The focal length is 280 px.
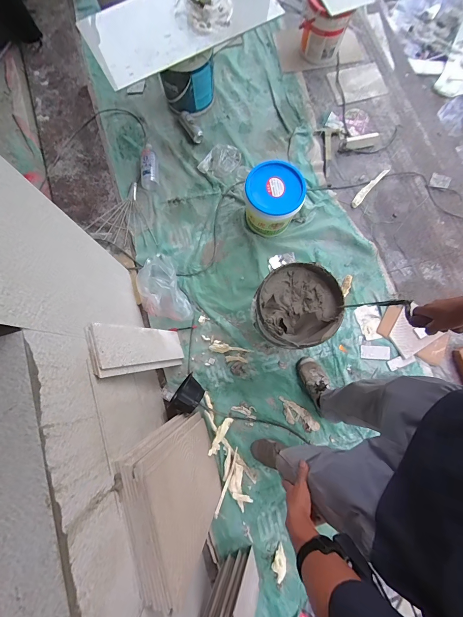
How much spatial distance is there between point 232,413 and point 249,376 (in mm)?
193

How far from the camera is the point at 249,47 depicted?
154.3cm

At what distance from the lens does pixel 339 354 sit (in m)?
1.388

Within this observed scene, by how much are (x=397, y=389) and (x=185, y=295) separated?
3.446ft

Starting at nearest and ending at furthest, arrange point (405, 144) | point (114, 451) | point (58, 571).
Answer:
point (58, 571)
point (114, 451)
point (405, 144)

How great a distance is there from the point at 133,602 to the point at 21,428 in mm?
486

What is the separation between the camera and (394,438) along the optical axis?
0.569 m

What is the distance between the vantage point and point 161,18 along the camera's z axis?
1.154 m

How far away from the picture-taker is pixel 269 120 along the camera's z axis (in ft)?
5.158

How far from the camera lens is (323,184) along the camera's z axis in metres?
1.541

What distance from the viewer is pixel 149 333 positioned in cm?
112.1

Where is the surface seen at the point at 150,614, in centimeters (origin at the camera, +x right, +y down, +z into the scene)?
(-18.9, 71.5, 66.2)

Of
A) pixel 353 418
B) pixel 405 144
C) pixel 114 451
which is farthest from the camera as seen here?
pixel 405 144

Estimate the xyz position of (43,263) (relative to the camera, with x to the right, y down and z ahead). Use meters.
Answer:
(-0.442, -0.106, 0.667)

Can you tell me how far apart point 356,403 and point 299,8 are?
78.53 inches

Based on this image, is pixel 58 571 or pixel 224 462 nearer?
pixel 58 571

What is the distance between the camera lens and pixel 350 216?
152.0 centimetres

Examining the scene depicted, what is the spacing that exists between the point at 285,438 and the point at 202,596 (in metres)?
0.703

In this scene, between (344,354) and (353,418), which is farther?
(344,354)

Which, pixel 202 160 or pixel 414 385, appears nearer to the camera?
pixel 414 385

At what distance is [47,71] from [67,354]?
5.766 feet

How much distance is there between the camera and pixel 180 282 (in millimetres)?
1505

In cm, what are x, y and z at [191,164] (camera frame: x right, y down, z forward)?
(-21.9, -78.6, 155.2)
